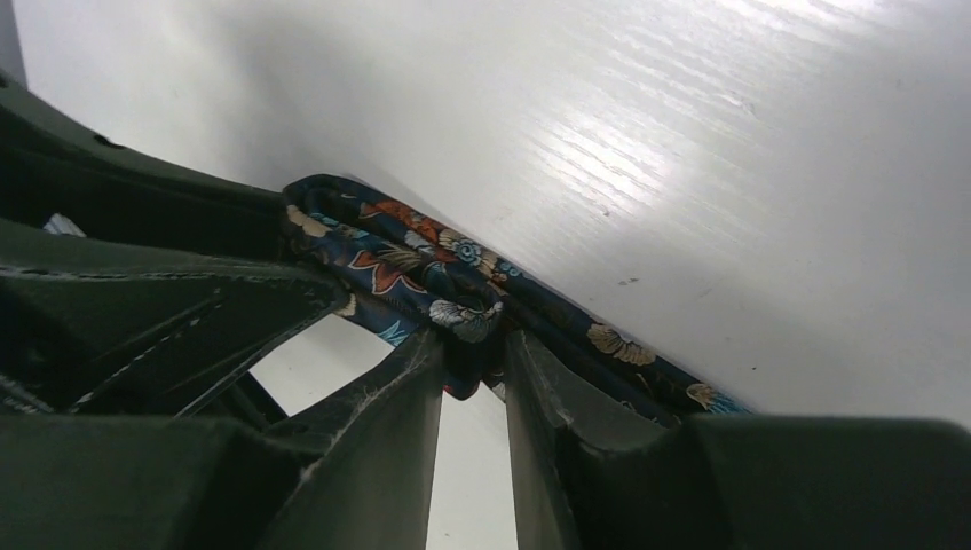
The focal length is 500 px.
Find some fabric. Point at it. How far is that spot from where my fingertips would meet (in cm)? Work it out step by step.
Where the fingertips would meet: pixel (473, 333), depth ≈ 14.9 cm
Fabric: pixel (423, 277), depth ≈ 15.4 cm
Forward = object depth − fingertip depth = 15.4 − 14.9 = 0.5 cm
Right of the fingertips ≈ -1.6 cm
Down from the fingertips ≈ -1.7 cm
Distance = √(forward² + right² + down²) = √(0.5² + (-1.6)² + (-1.7)²) = 2.4 cm
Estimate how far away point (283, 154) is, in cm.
21.1
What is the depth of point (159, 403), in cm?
14.5
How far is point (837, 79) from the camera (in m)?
0.096
